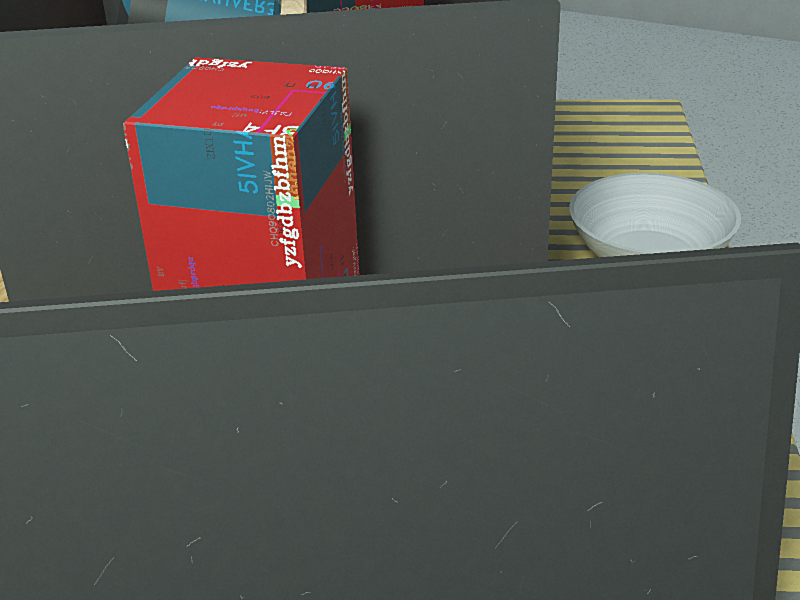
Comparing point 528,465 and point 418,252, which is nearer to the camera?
point 528,465

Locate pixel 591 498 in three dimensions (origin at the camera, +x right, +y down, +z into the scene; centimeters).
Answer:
(6.7, 6.9, 38.5)

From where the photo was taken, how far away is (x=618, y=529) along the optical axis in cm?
39.1

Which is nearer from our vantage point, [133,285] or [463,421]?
[463,421]

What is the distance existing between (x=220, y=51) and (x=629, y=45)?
10.560ft

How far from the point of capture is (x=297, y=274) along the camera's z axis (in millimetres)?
480

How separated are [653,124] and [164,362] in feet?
2.234

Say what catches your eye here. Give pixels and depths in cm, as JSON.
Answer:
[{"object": "bowl", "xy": [652, 215], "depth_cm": 78.8}]

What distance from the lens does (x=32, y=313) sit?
34.2 cm

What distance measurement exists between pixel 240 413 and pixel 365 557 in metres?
0.071

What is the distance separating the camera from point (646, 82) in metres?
3.311

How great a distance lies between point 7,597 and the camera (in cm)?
38.0

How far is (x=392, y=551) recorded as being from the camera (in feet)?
1.267

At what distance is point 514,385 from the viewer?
36.6cm

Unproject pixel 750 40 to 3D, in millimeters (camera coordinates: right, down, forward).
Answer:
(1136, -841, 3574)

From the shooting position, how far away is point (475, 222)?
0.607m

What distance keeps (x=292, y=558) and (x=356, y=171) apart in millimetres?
255

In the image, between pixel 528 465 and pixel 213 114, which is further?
pixel 213 114
